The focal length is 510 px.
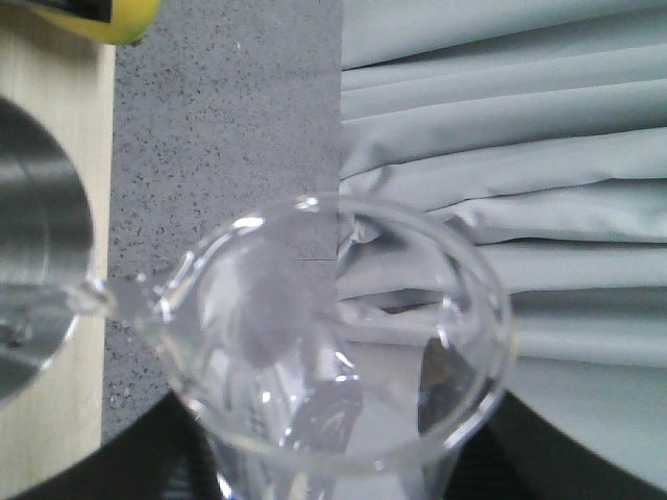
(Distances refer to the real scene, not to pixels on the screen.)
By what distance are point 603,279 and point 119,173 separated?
38.3 centimetres

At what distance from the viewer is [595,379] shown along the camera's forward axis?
1.515 feet

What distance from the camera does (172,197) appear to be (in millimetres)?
306

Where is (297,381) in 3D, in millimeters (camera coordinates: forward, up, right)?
(95, -26, -7)

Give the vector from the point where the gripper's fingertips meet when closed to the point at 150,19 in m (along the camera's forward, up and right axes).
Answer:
(0.080, 0.116, -0.072)

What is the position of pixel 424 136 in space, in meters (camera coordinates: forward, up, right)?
(0.512, 0.103, 0.088)

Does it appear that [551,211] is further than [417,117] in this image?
No

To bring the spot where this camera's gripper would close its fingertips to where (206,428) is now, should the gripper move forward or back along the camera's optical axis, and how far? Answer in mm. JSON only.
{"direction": "back", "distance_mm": 39}

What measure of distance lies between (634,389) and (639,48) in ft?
0.964

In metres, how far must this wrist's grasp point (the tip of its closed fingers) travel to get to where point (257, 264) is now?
0.037

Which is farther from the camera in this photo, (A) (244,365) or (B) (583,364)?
(B) (583,364)

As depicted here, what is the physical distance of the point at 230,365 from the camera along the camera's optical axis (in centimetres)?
10.2

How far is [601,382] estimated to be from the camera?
46.1cm

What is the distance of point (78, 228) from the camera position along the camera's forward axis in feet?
0.346

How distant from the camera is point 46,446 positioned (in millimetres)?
210

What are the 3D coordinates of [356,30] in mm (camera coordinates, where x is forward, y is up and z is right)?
(549, 223, 21)

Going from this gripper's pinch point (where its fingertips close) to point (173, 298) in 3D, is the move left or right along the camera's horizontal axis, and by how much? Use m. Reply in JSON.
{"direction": "left", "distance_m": 0.035}

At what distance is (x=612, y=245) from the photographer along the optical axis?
439 millimetres

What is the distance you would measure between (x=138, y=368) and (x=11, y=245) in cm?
20.8

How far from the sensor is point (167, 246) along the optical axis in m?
0.301

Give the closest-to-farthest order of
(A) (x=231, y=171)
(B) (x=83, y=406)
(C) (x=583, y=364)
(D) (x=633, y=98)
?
(B) (x=83, y=406) → (A) (x=231, y=171) → (D) (x=633, y=98) → (C) (x=583, y=364)

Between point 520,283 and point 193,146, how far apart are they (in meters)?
0.304

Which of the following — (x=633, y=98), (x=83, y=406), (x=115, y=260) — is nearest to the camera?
(x=83, y=406)

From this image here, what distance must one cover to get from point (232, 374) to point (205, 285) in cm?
2.2

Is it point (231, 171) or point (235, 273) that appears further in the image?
point (231, 171)

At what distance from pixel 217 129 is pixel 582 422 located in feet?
1.338

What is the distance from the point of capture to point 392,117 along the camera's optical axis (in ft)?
1.709
